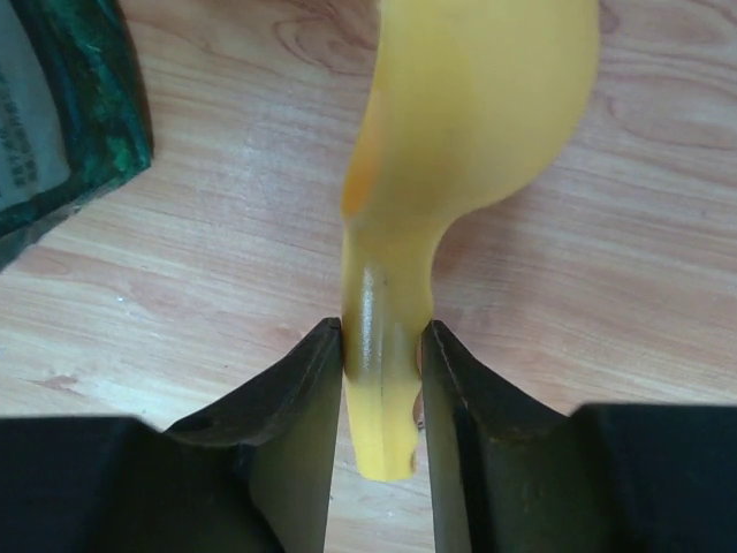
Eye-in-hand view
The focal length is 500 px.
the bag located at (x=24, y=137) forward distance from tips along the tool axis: 0.9 cm
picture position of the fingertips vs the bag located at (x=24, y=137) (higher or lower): lower
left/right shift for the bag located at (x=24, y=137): 7.1 cm left
